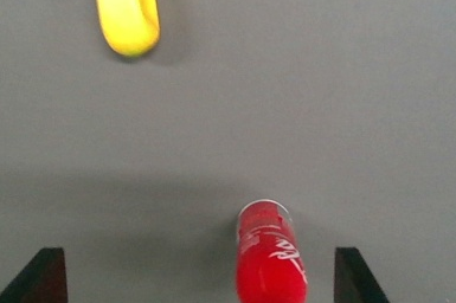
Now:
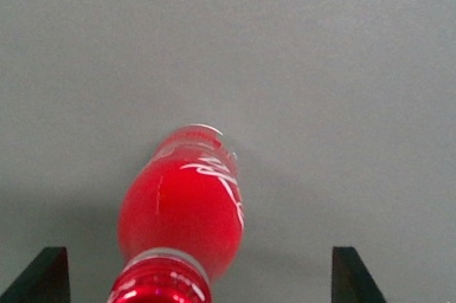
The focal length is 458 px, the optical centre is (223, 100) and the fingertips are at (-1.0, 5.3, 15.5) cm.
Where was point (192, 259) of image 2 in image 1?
out of view
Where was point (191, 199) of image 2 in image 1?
[279, 280]
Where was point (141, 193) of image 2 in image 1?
[250, 277]
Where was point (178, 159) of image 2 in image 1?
[264, 248]
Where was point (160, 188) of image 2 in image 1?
[261, 275]
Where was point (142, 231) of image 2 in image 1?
out of view
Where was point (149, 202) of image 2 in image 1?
[257, 284]
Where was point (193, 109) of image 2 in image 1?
[259, 189]
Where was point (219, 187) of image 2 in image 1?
[292, 266]
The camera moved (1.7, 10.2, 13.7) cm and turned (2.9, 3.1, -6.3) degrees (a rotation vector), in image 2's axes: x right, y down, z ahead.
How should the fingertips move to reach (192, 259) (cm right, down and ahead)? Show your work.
In image 1: out of view, so can't triangulate
Depth by eye ≈ 12.2 cm
Right of the camera = (x - centre x) × depth / focal length = (192 - 223) × 12.2 / 458 = -0.8 cm
Down from the camera = (y - centre y) × depth / focal length = (259 - 100) × 12.2 / 458 = 4.2 cm
From the fingertips = (right, down, depth) - fingertips = (-0.8, 4.2, 12.2) - (-1.0, 5.3, 15.5) = (0.2, -1.1, -3.3) cm
Between the fingers? maybe
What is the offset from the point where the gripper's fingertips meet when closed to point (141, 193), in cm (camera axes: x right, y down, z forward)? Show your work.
In image 1: (250, 277)
Lens distortion: small
Without the rotation = (250, 277) rotated by (-2.9, -3.1, 6.3) degrees = (204, 305)
Shift in y = 305 - 193 = 112 px
Pixels from centre = 305 - 100 = 205 px
Depth = (focal length × move down - pixels from centre × move ahead) / shift = (458 × 10.2 - 205 × 13.7) / 112 = (4671.6 - 2808.5) / 112 = 1863.1 / 112 = 16.6 cm
Right of the camera = (x - centre x) × depth / focal length = (141 - 223) × 16.6 / 458 = -3.0 cm
Down from the camera = (y - centre y) × depth / focal length = (193 - 100) × 16.6 / 458 = 3.4 cm
From the fingertips = (right, down, depth) - fingertips = (-3.0, 3.4, 16.6) - (-1.0, 5.3, 15.5) = (-2.0, -1.9, 1.1) cm
Between the fingers? no
